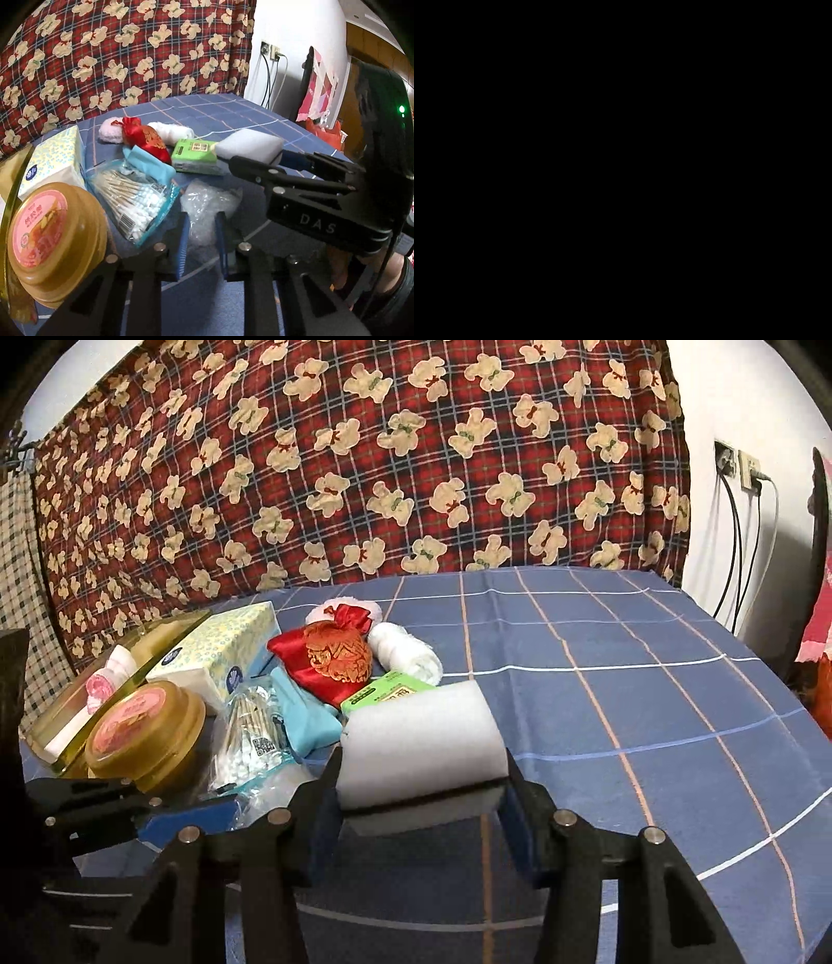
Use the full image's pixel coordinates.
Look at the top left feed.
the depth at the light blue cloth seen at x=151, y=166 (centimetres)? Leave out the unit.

16.4

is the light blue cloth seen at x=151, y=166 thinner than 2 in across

yes

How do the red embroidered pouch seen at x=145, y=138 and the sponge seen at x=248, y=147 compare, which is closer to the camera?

sponge

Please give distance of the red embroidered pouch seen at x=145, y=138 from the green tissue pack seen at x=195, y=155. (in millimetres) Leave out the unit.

64

